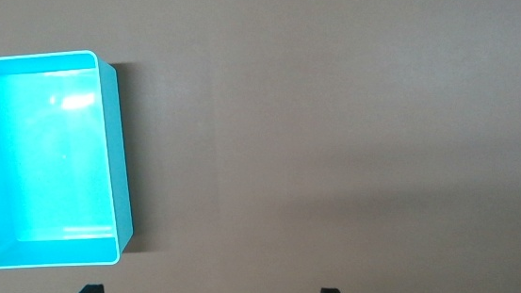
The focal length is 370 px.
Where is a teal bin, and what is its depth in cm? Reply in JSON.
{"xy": [35, 122], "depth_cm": 63.5}
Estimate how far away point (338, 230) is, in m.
0.65
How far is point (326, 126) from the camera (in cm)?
61.9
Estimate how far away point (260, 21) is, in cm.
59.6
